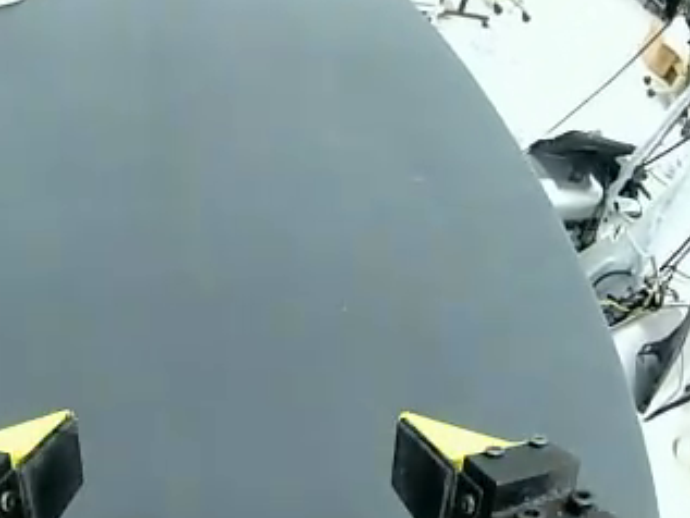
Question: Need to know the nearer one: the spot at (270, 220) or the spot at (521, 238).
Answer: the spot at (270, 220)

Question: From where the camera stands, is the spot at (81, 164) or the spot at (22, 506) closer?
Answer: the spot at (22, 506)

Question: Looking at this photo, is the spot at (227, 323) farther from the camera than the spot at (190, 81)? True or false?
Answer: false

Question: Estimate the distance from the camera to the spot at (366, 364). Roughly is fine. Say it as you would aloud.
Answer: eleven inches

